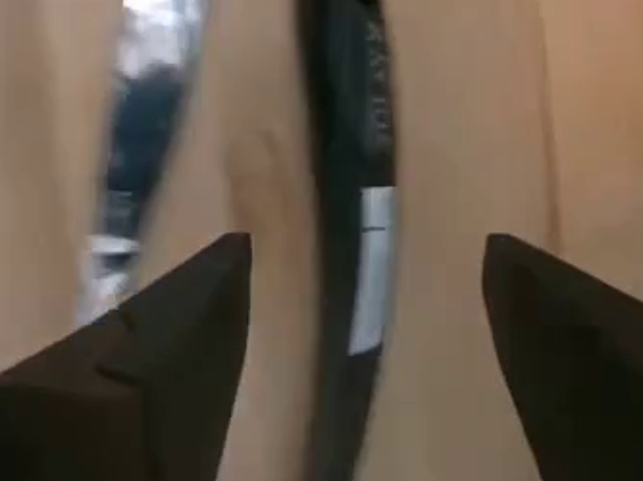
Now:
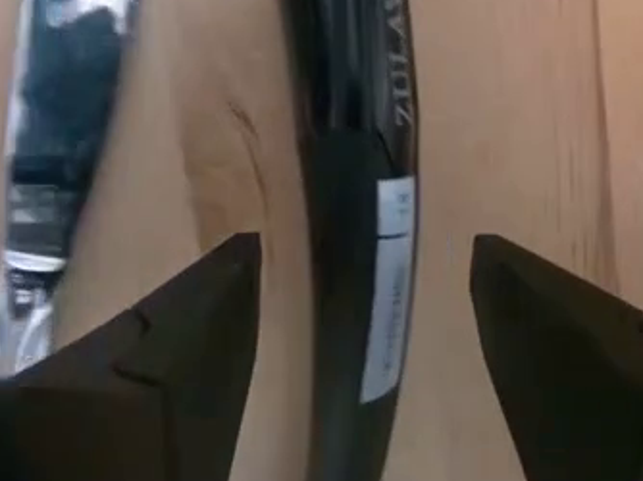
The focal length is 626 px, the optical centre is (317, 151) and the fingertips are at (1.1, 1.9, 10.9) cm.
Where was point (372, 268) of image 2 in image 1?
[358, 254]
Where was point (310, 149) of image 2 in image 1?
[319, 162]
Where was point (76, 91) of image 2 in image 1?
[143, 124]
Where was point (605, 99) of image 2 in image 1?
[552, 127]
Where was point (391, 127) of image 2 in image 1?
[374, 151]
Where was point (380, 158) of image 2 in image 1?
[364, 173]
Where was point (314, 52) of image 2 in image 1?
[321, 97]
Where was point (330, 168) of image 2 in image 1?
[332, 175]
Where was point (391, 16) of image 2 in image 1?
[376, 70]
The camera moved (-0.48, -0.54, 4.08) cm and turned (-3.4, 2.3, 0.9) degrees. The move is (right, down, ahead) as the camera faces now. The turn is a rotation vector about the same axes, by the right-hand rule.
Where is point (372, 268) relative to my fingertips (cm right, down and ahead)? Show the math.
Match in image 1: (358, 254)
Lens distortion: small
Without the rotation = (358, 254) rotated by (3.4, -2.3, -0.9) degrees = (334, 216)
Parallax in y = 216 - 268 = -52 px
Pixels from centre = 216 - 151 = 65 px
Depth = (focal length * move down - pixels from centre * move ahead) / parallax = (626 * (-0.54) - 65 * 4.08) / (-52) = (-338.04 - 265.2) / (-52) = -603.24 / (-52) = 11.6 cm
Right of the camera = (x - centre x) * depth / focal length = (372 - 317) * 11.6 / 626 = 1.0 cm
Down from the camera = (y - centre y) * depth / focal length = (268 - 151) * 11.6 / 626 = 2.2 cm
Offset = (right, down, depth) - fingertips = (1.0, 2.2, 11.6) - (1.1, 1.9, 10.9) = (-0.1, 0.3, 0.7) cm
Between the fingers? maybe
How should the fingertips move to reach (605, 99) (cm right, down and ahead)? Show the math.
Match in image 1: (552, 127)
Lens distortion: small
Without the rotation = (552, 127) rotated by (3.4, -2.3, -0.9) degrees = (524, 87)
Parallax in x = 524 - 605 = -81 px
Pixels from centre = 524 - 317 = 207 px
Depth = (focal length * move right - pixels from centre * move ahead) / parallax = (626 * (-0.48) - 207 * 4.08) / (-81) = (-300.48 - 844.56) / (-81) = -1145.04 / (-81) = 14.1 cm
Right of the camera = (x - centre x) * depth / focal length = (605 - 317) * 14.1 / 626 = 6.5 cm
Down from the camera = (y - centre y) * depth / focal length = (99 - 151) * 14.1 / 626 = -1.2 cm
Offset = (right, down, depth) - fingertips = (6.5, -1.2, 14.1) - (1.1, 1.9, 10.9) = (5.4, -3.1, 3.2) cm
Between the fingers? no
